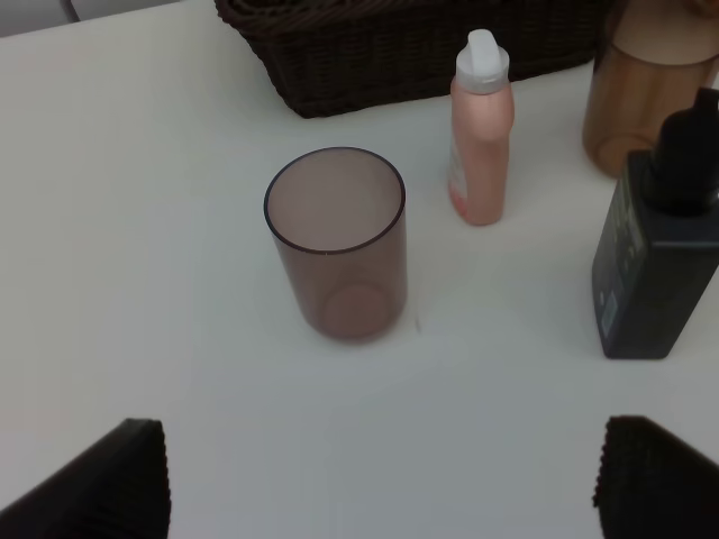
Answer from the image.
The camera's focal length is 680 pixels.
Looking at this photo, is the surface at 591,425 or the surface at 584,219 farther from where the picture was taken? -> Between the surface at 584,219 and the surface at 591,425, the one that lies farther from the camera is the surface at 584,219.
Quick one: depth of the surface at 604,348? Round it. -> From the lens, the surface at 604,348 is about 15 inches away.
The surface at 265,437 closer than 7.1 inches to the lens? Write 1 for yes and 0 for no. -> 0
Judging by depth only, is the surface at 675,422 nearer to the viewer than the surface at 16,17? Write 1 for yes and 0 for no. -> 1
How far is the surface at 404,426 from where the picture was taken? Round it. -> The surface at 404,426 sits 15 inches from the camera.
